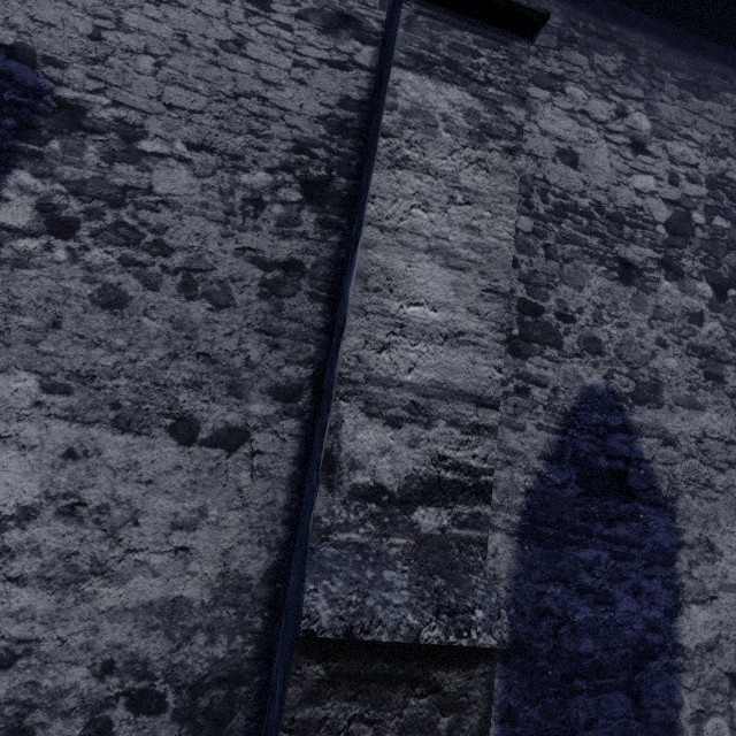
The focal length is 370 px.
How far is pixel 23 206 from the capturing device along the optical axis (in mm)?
2104

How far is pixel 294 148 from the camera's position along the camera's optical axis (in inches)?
97.5

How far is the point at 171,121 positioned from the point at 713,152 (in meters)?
4.39

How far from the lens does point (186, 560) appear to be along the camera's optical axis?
2010mm

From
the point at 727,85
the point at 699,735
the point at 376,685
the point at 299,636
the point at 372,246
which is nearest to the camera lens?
the point at 299,636

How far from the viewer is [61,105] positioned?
2.22 m

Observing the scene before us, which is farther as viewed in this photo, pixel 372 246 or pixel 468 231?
pixel 468 231

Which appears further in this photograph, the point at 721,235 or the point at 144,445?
the point at 721,235

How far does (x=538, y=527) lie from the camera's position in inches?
95.6

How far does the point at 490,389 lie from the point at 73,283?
233cm

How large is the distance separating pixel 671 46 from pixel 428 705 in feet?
16.9

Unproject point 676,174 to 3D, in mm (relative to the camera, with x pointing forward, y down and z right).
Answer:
(3111, -1638, 2611)

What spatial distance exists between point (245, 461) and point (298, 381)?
557 mm

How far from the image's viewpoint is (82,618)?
1.88 m

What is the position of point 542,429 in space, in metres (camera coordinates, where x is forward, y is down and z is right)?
(2.53, 0.42, 1.20)

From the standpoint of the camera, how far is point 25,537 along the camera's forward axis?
1.89 m

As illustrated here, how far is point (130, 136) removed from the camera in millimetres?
2277

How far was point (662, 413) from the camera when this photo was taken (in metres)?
2.74

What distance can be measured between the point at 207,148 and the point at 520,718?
4033mm

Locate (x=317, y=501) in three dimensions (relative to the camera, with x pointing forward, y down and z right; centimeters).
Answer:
(117, 43, -16)

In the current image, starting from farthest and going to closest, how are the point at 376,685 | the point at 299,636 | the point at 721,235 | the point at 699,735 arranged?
1. the point at 721,235
2. the point at 699,735
3. the point at 376,685
4. the point at 299,636

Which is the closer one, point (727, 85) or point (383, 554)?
point (383, 554)

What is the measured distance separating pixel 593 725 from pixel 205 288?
3638mm
